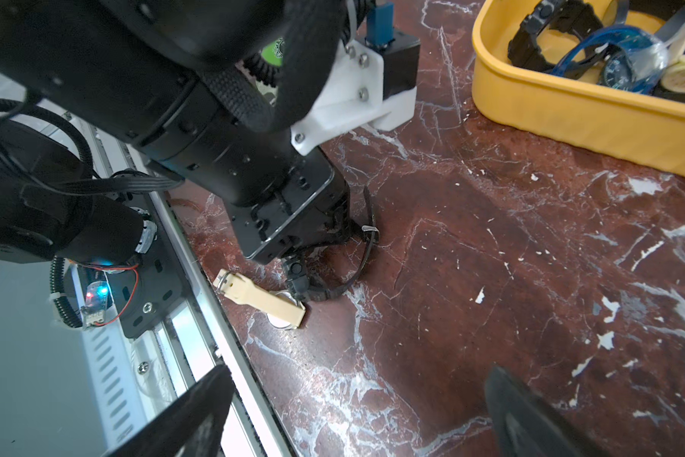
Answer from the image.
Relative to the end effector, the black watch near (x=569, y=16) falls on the right.
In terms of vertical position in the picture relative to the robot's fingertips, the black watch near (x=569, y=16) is further up.
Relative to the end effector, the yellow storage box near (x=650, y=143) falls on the right.
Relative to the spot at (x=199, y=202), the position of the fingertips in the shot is lower.
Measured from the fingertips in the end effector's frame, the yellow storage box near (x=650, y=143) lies 21.4 cm right, 5.6 cm up and 13.5 cm forward.
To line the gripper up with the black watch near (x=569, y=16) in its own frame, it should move 20.2 cm right and 14.9 cm up.
